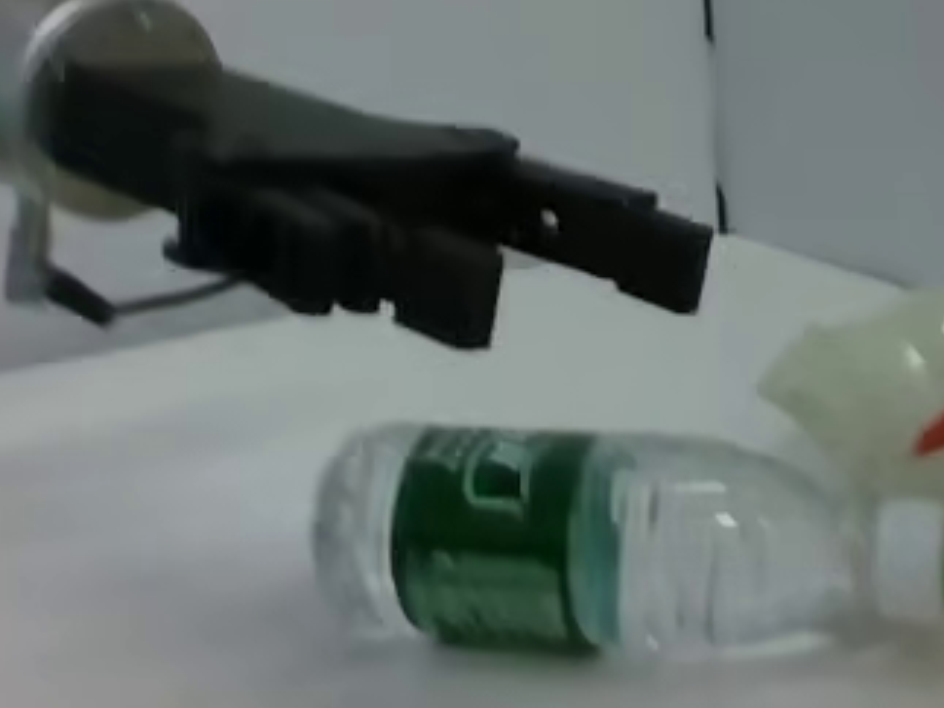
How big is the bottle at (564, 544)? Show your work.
Actual size ≈ 17.4 cm
Edge pixels: (313, 534), (941, 560)
Apparent size = √((941 − 313)² + (560 − 534)²) = 629 px
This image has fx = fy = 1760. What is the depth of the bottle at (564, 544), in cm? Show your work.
Distance from the camera = focal length × actual size / apparent size = 1760 × 17.4 / 629 = 48.7 cm
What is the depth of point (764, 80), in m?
0.937
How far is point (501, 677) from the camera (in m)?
0.489
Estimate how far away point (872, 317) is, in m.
0.619
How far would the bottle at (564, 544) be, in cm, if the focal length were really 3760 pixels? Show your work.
Distance from the camera = focal length × actual size / apparent size = 3760 × 17.4 / 629 = 104.0 cm
